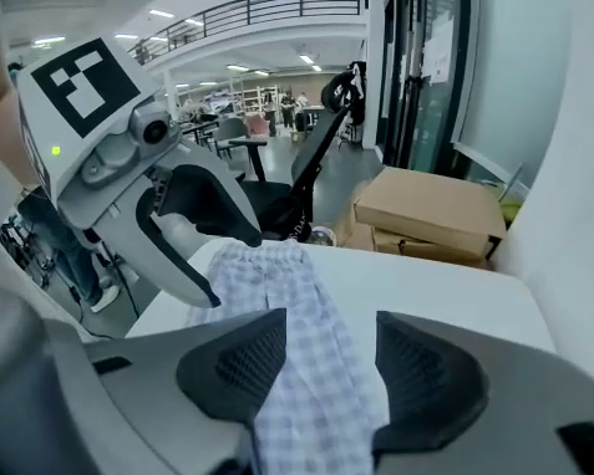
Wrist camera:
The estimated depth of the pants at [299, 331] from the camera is 206 millimeters.
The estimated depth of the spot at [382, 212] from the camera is 323 millimeters.
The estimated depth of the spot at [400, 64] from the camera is 1548 millimeters.
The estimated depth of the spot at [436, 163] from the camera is 942 millimeters.
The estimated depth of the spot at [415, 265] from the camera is 264 millimeters.
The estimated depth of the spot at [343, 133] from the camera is 3336 millimeters.
